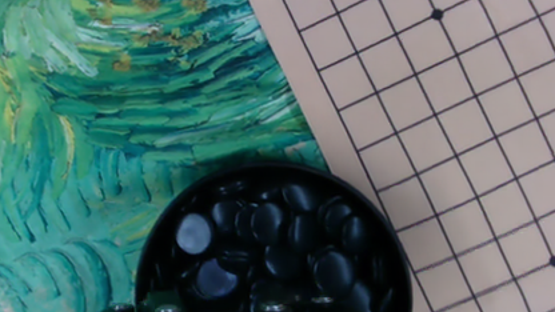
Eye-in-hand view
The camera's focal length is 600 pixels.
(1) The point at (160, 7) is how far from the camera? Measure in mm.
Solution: About 326 mm.
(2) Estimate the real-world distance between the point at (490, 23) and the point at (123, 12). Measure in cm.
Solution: Approximately 19.6 cm.
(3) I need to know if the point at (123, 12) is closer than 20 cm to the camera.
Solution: no
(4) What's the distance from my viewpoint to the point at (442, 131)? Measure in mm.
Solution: 329 mm or so.
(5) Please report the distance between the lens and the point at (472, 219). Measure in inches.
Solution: The depth is 13.0 in.
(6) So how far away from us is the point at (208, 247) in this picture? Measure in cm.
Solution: I'd say 29.7 cm.
